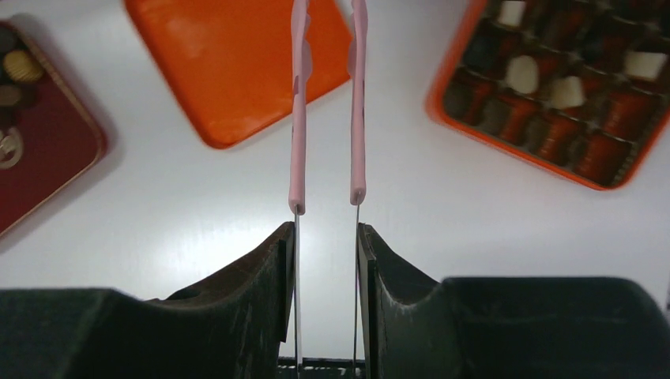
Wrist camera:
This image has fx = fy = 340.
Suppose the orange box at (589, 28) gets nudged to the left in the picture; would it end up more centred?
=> yes
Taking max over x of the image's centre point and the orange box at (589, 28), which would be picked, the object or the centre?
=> the object
